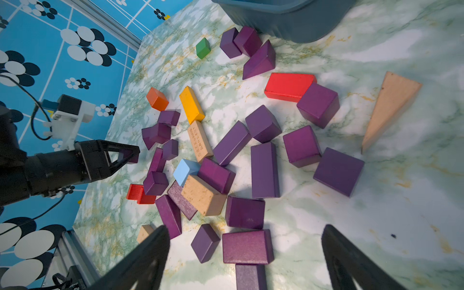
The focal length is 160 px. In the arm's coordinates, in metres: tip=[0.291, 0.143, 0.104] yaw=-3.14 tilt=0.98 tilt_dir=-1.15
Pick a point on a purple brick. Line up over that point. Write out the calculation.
Purple brick: at (237, 137)
Going straight down, the gripper lands at: (289, 226)
Offset right in the image ≈ -0.056 m
Offset up in the image ≈ 0.102 m
Image right, in the arm's axes = (cos(yaw), sin(yaw)) = (cos(-3.14), sin(-3.14)) = (-1.000, -0.002)
Image up, in the arm's axes = (-sin(yaw), cos(yaw)) = (0.002, -1.000)
Move = offset right · image right + offset up · image up = -0.056 · (-1.000, -0.002) + 0.102 · (0.002, -1.000) = (0.056, -0.102) m
New position = tip + move = (0.291, 0.143) + (0.056, -0.102) = (0.347, 0.041) m
Length of the move = √(0.056² + (-0.102)²) = 0.116 m
Lined up before moving (within 0.02 m)? 0.116 ≥ 0.02, so no
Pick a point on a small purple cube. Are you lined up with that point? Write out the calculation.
Small purple cube: at (205, 243)
Going straight down, the gripper lands at: (289, 226)
Offset right in the image ≈ -0.103 m
Offset up in the image ≈ -0.022 m
Image right, in the arm's axes = (cos(yaw), sin(yaw)) = (cos(-3.14), sin(-3.14)) = (-1.000, -0.002)
Image up, in the arm's axes = (-sin(yaw), cos(yaw)) = (0.002, -1.000)
Move = offset right · image right + offset up · image up = -0.103 · (-1.000, -0.002) + (-0.022) · (0.002, -1.000) = (0.103, 0.022) m
New position = tip + move = (0.291, 0.143) + (0.103, 0.022) = (0.394, 0.165) m
Length of the move = √(0.103² + 0.022²) = 0.105 m
Lined up (within 0.02 m)? 0.105 ≥ 0.02, so no
